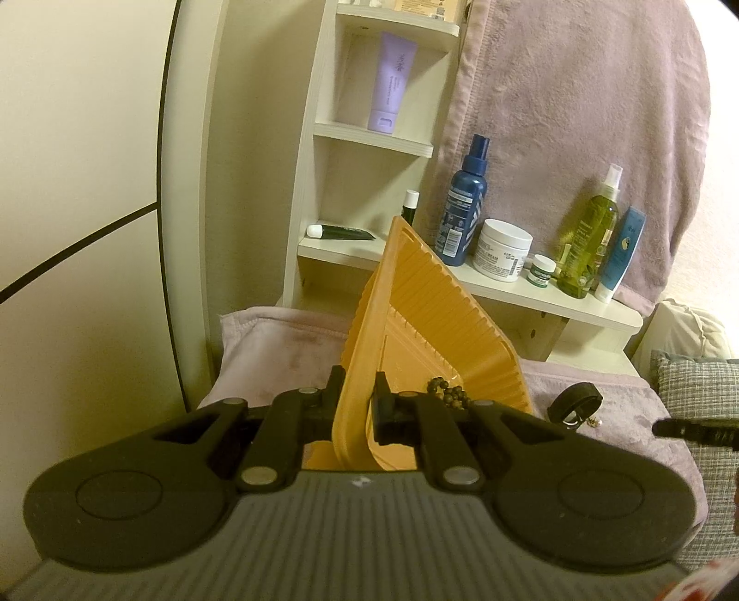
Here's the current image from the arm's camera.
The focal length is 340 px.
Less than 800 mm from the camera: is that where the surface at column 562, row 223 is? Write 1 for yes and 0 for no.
1
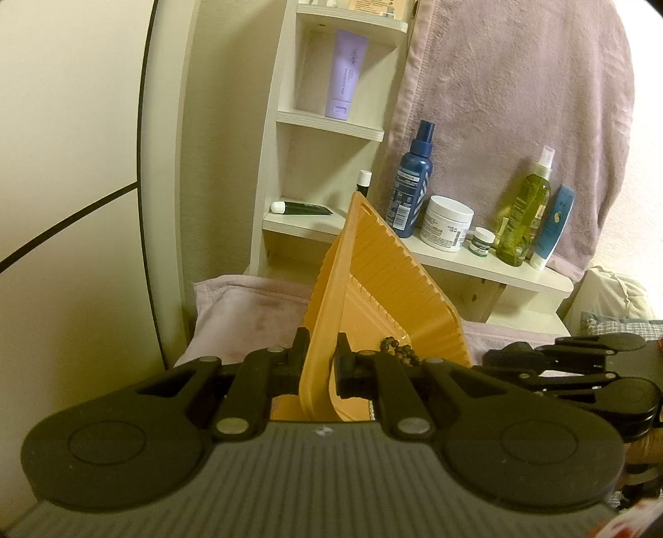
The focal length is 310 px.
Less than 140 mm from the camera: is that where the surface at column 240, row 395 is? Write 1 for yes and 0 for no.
1
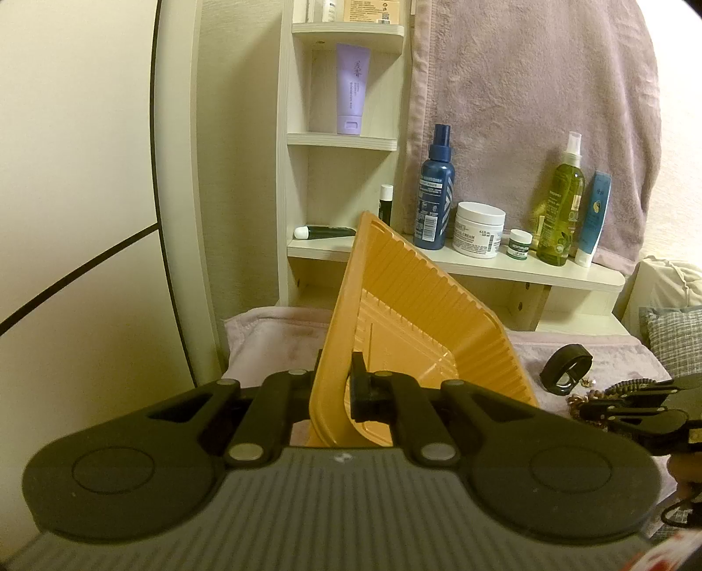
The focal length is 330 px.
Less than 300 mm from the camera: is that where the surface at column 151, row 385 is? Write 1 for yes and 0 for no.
0
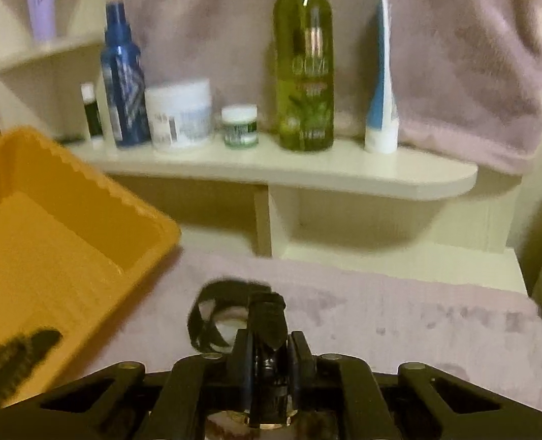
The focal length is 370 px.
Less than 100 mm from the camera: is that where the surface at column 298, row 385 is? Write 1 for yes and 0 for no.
1
